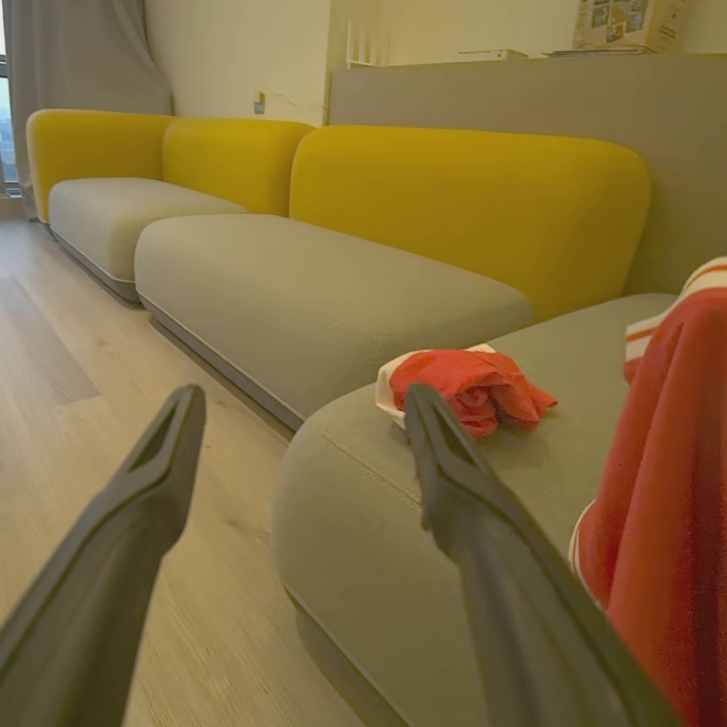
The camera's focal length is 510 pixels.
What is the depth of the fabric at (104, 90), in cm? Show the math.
Real size ≈ 92.4 cm
Endpoints: (10, 99), (167, 85)
Apparent size = sqrt((167 - 10)^2 + (99 - 85)^2) = 158 px
Distance = focal length * real size / apparent size = 510 * 92.4 / 158 = 298.3 cm
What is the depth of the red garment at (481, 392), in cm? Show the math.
Real size ≈ 14.5 cm
Endpoints: (402, 364), (541, 414)
Apparent size = sqrt((541 - 402)^2 + (414 - 364)^2) = 148 px
Distance = focal length * real size / apparent size = 510 * 14.5 / 148 = 50.0 cm
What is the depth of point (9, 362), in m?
1.415
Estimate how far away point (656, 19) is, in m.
1.258
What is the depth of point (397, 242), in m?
1.534
